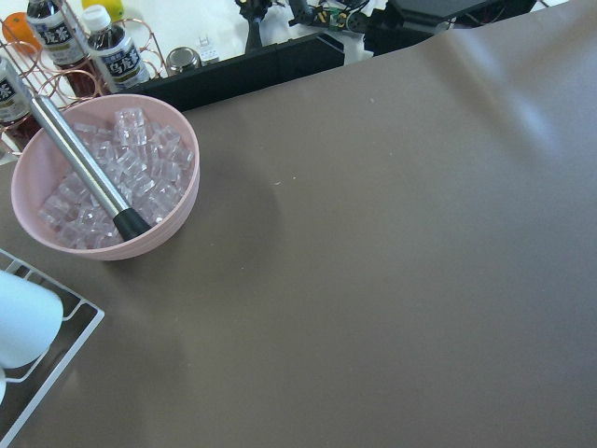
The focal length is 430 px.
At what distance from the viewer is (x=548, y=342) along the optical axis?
464 mm

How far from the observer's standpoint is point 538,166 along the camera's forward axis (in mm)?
561

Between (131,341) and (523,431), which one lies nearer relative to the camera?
(523,431)

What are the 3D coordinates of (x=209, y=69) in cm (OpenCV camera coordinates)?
(-12.2, -21.4, 59.0)

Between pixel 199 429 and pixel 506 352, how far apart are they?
12.99 inches

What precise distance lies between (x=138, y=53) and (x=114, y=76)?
4.8cm

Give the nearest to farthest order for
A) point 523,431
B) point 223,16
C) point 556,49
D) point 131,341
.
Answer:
1. point 523,431
2. point 131,341
3. point 556,49
4. point 223,16

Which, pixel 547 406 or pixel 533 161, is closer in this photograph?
pixel 547 406

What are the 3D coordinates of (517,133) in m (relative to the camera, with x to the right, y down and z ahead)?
(0.294, -0.126, 0.584)

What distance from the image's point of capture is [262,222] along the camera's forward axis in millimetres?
537

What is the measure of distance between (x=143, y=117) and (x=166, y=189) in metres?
0.10

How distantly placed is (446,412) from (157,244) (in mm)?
347

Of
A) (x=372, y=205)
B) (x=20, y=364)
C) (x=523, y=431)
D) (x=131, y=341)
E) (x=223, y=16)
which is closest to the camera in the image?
(x=20, y=364)

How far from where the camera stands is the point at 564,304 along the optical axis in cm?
48.1

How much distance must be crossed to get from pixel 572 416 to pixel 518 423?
0.183 feet

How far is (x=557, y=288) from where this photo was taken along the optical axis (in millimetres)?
489

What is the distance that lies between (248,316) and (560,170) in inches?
17.11

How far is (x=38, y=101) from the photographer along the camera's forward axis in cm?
48.1

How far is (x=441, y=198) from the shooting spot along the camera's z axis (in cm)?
54.4

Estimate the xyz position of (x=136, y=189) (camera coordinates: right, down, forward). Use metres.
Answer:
(-0.189, -0.044, 0.506)

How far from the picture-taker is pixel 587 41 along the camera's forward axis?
2.150 ft

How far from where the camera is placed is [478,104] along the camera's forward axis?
60.8 cm

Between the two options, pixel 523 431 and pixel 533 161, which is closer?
pixel 523 431
